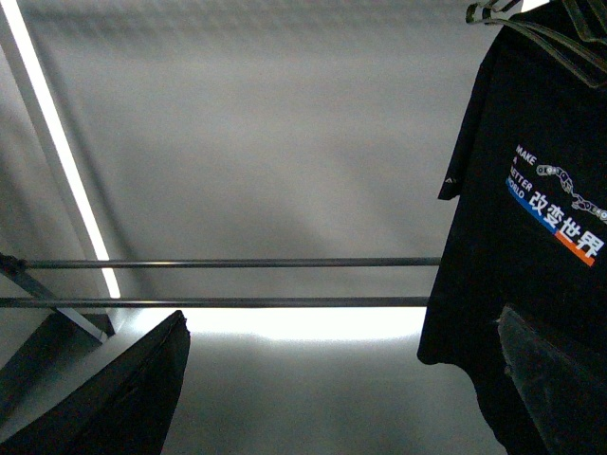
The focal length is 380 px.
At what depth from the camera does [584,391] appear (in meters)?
0.072

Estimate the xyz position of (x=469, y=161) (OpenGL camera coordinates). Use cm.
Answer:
(31.9, 13.6, -72.5)

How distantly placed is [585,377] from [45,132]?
1573 mm

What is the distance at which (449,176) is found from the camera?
2.466 ft

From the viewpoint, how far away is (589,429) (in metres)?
0.072

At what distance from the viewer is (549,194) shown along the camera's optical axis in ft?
1.924

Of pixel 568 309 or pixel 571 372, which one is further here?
pixel 568 309

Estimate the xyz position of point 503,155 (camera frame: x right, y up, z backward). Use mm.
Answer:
(353, 135, -664)

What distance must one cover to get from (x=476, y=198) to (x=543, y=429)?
698mm

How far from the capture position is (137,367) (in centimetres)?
7.6

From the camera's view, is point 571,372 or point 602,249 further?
point 602,249

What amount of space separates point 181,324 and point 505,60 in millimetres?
708

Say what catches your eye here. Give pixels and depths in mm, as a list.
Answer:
- black T-shirt (531, 153): 610 mm

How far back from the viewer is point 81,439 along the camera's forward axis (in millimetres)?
60

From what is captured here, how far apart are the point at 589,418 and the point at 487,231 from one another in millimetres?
712

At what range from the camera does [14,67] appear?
45.52 inches

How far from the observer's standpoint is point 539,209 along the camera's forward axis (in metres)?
0.608
